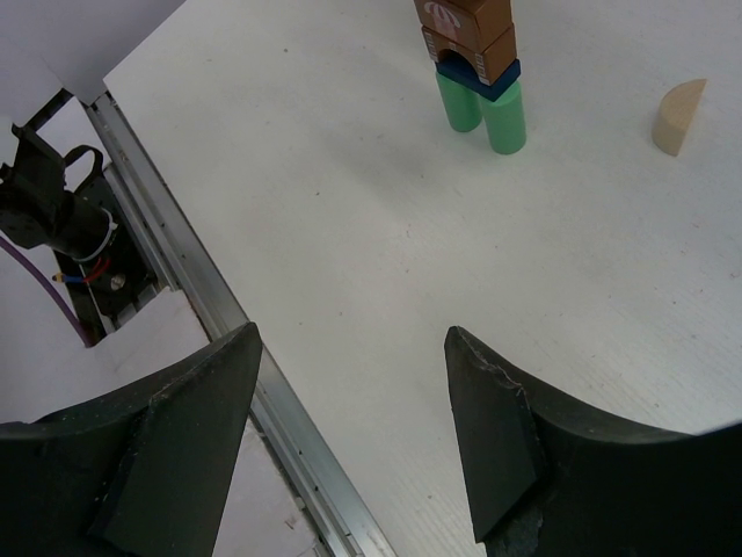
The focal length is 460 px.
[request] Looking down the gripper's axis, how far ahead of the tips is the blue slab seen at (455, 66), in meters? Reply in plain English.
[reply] Along where the gripper points, the separation between its tips and the blue slab seen at (455, 66) is 0.251 m.
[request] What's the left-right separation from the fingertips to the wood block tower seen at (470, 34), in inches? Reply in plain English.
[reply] The left-right offset of the wood block tower seen at (470, 34) with respect to the end effector is 2.6 in right.
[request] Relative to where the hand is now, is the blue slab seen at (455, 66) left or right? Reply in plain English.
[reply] Relative to my fingers, the blue slab seen at (455, 66) is on my right.
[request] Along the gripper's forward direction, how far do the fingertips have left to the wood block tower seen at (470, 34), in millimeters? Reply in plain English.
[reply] The forward offset of the wood block tower seen at (470, 34) from the gripper's fingertips along the tool axis is 217 mm.
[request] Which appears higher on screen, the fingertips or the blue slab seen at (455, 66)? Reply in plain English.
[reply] In the 2D image, the blue slab seen at (455, 66) appears higher than the fingertips.
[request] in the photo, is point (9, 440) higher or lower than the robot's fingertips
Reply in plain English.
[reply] In the photo, point (9, 440) appears lower than the robot's fingertips.
